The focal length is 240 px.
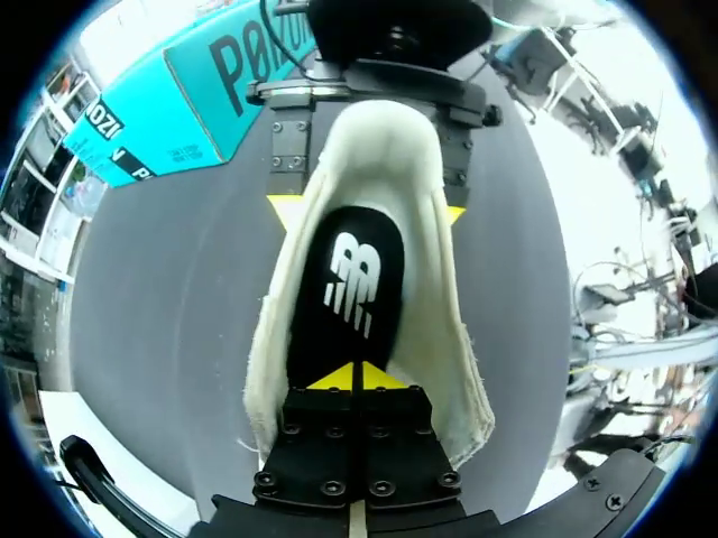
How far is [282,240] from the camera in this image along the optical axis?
0.184 metres

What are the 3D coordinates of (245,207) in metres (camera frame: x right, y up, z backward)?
(-0.106, 0.062, -0.192)

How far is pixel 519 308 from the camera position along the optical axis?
172 millimetres

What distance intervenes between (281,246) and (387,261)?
0.091 meters

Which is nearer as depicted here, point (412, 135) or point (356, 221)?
point (412, 135)

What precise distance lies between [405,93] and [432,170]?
0.050 metres

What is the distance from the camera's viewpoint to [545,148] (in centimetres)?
127.4

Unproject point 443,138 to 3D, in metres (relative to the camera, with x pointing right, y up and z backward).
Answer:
(0.047, 0.078, -0.112)

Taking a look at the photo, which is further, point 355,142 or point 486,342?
point 486,342

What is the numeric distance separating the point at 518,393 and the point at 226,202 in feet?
1.051

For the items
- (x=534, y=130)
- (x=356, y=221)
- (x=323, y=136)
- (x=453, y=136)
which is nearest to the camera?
(x=453, y=136)

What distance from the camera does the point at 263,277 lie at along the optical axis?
0.575ft

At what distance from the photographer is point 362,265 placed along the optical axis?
142mm

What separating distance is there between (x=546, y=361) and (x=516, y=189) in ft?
0.592

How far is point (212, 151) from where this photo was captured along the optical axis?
0.182 m

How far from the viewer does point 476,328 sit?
168 mm

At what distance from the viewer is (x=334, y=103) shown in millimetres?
235

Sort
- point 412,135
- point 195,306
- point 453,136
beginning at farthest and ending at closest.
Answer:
point 195,306, point 453,136, point 412,135

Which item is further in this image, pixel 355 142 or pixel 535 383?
pixel 535 383

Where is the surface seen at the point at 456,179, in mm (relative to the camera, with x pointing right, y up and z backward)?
(55, 56, -122)

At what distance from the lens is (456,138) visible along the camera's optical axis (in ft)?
0.365

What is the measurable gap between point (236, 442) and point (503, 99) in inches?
22.64

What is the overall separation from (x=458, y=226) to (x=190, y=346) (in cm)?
25.5
